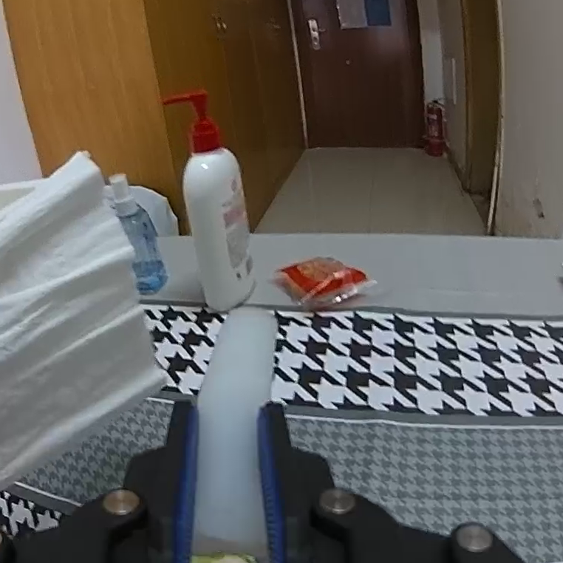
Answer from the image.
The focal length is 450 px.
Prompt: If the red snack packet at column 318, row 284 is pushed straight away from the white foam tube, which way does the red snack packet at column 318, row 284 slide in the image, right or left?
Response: right

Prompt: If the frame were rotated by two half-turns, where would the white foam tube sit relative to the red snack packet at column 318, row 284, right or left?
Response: left

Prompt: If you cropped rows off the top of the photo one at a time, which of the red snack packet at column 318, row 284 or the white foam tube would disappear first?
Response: the red snack packet

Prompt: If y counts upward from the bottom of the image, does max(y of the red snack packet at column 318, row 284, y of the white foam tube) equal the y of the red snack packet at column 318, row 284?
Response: yes

